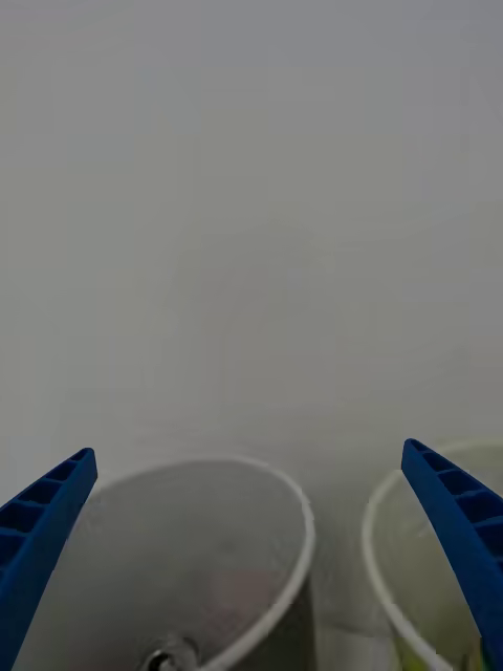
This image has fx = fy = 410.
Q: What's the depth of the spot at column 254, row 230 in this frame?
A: 35 cm
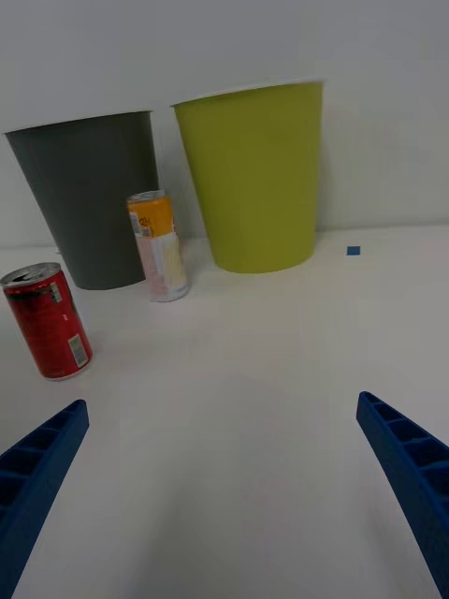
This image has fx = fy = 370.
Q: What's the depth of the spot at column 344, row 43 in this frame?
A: 50 cm
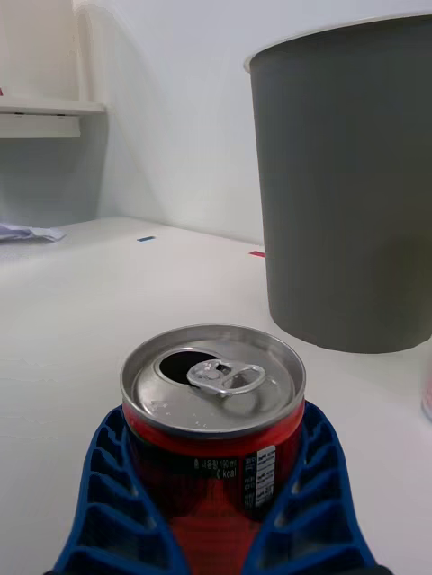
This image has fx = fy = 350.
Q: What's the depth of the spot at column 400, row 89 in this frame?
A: 20 cm
